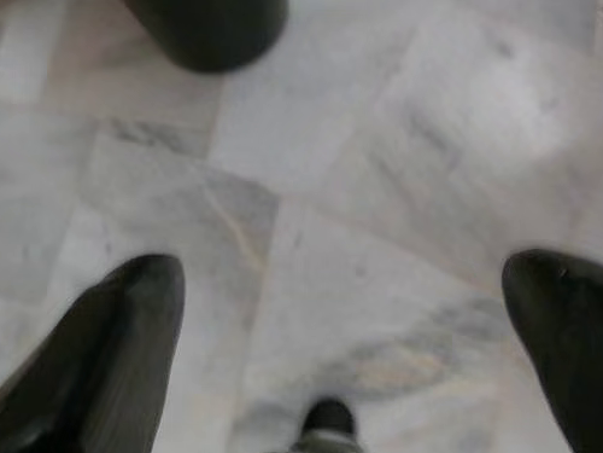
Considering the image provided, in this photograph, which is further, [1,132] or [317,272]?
[1,132]

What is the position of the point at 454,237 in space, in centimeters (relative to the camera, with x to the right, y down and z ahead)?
(21.1, 1.6, 69.1)

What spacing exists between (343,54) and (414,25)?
0.116m

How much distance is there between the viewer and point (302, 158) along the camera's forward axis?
2.402 ft

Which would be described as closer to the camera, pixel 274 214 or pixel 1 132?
pixel 274 214

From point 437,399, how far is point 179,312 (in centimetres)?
61.8

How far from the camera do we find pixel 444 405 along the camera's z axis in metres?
0.641

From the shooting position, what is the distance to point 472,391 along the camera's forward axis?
25.31 inches

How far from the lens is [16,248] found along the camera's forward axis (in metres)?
0.775

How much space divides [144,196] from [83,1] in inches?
15.73

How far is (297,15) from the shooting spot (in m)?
0.792

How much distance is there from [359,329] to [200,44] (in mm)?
468

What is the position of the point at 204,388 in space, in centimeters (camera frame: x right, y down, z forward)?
(-13.7, 22.7, 67.2)

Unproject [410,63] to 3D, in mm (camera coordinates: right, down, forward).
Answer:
(163, -245, 749)

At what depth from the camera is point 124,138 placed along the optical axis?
79.3 cm

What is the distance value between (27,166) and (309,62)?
50.7 cm

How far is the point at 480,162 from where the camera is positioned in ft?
2.337

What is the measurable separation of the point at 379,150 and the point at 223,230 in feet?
0.844

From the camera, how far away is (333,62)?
0.763 m

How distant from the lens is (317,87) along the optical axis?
75.7cm

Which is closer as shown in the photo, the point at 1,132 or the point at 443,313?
the point at 443,313
